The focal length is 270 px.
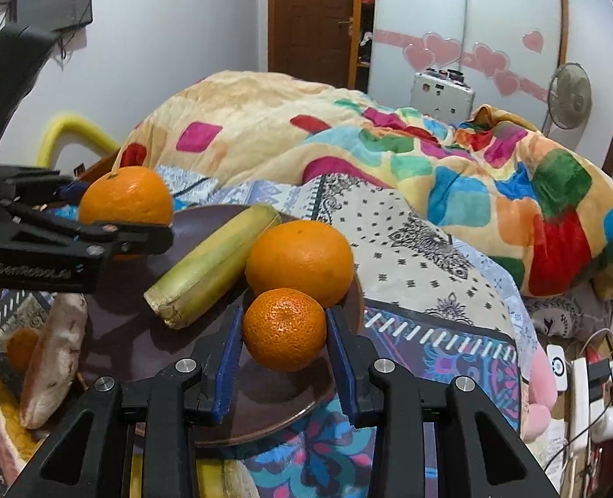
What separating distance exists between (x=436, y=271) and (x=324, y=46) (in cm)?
251.1

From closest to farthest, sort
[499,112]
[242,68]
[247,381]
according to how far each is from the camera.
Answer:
[247,381] → [499,112] → [242,68]

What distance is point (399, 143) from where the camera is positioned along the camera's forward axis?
20.63 inches

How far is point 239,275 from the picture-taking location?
0.545 ft

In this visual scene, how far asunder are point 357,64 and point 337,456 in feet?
6.570

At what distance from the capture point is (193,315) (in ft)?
0.463

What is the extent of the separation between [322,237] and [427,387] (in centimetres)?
9.8

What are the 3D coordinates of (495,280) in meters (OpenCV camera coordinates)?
(0.283, 0.047, 0.338)

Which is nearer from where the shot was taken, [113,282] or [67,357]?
[67,357]

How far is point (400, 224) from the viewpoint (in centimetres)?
29.0

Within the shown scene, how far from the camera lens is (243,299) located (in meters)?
0.174

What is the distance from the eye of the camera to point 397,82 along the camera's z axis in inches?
60.51

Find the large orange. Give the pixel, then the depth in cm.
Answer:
(127, 193), 12.9 cm

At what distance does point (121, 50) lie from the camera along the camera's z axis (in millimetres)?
868

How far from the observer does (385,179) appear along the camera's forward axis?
40.2cm

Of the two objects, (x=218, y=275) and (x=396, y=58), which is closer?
(x=218, y=275)

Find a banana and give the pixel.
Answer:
(218, 495)

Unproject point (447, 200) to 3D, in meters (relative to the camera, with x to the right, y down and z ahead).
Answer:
(0.233, -0.078, 0.406)

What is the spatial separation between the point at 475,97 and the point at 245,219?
194.9 cm

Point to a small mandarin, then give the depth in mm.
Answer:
[285,335], 104 mm
